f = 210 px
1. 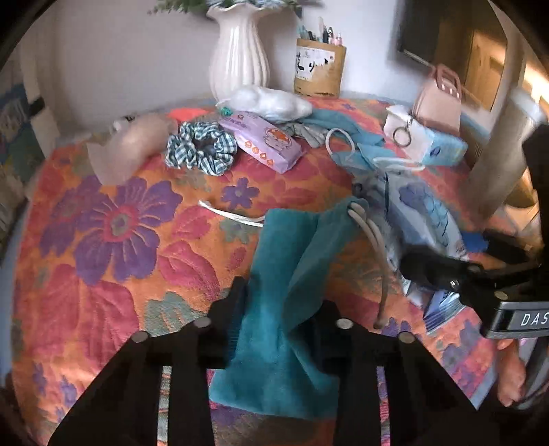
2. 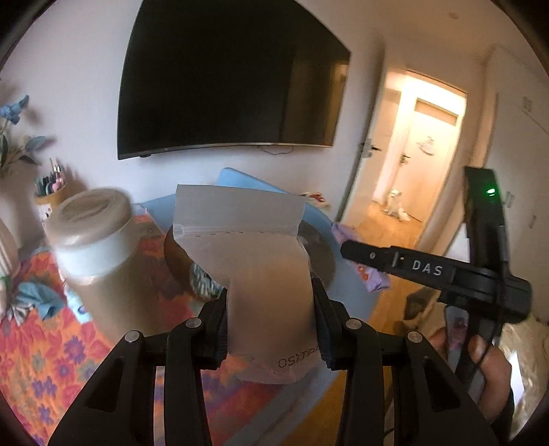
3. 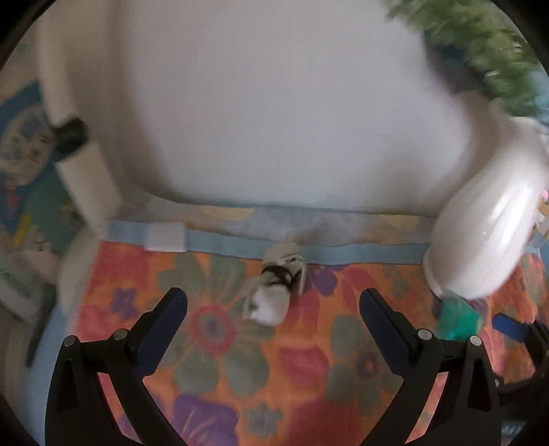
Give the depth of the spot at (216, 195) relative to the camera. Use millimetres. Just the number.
221
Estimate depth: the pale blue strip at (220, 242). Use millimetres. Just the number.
179
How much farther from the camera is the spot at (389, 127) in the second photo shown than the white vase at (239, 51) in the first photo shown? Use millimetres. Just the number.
1436
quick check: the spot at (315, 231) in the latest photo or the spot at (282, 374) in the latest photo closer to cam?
spot at (282, 374) in the latest photo
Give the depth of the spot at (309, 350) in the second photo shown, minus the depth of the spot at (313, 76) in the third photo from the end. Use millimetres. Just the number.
-220
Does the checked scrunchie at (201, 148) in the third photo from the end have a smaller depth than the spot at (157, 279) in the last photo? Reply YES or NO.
NO.
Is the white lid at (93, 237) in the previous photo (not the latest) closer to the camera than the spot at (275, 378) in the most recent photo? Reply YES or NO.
YES.
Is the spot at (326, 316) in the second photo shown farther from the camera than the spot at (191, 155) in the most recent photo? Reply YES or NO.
NO.
